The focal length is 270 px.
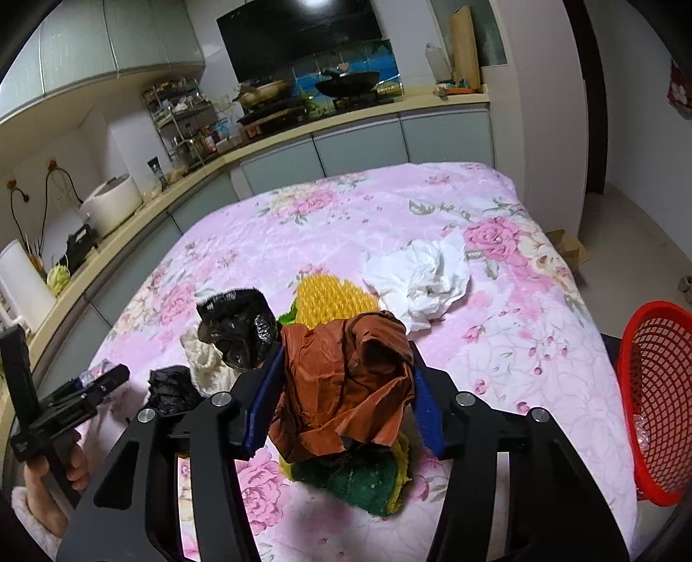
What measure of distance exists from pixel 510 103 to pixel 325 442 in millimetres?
1005

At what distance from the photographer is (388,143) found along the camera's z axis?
37.19 inches

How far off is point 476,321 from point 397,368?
107mm

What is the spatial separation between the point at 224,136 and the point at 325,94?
66.9 cm

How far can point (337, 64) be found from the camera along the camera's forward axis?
3.679ft

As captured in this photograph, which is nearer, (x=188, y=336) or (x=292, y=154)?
(x=188, y=336)

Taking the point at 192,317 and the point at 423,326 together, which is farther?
the point at 192,317

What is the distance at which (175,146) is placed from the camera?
109.2 cm

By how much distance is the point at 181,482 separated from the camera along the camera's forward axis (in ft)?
0.427

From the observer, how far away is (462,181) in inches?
14.06

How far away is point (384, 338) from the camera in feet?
0.322

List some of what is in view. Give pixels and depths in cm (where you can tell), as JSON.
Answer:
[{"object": "white crumpled tissue", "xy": [424, 277], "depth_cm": 19.2}, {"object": "red mesh basket", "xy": [653, 389]}, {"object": "floral pink cloth", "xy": [346, 216], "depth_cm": 35.5}, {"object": "cream knitted rag", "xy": [203, 359], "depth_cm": 16.8}, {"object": "crumpled brown paper", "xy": [346, 385], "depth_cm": 9.6}]

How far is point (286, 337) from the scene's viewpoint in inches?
4.75

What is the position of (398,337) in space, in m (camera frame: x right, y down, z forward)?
(0.022, 0.022, 0.105)

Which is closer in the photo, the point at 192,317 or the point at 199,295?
the point at 192,317

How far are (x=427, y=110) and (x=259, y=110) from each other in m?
0.756

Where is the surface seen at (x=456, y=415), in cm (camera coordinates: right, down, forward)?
(3.5, 4.1, 7.0)

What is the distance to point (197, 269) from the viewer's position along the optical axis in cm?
37.6
